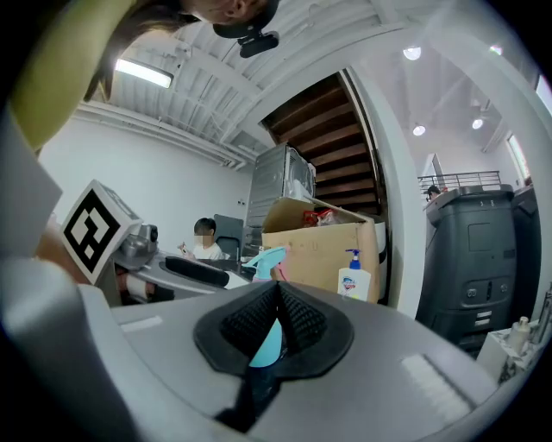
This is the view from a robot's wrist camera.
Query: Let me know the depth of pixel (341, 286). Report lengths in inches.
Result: 12.6 inches
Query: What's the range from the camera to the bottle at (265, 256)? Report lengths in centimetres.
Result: 20.1 centimetres
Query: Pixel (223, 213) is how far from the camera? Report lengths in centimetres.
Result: 261.2 centimetres
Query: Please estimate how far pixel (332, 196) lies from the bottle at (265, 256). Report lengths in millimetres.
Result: 2333 millimetres
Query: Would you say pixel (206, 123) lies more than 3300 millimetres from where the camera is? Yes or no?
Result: No
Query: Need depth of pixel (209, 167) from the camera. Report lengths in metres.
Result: 2.423 metres
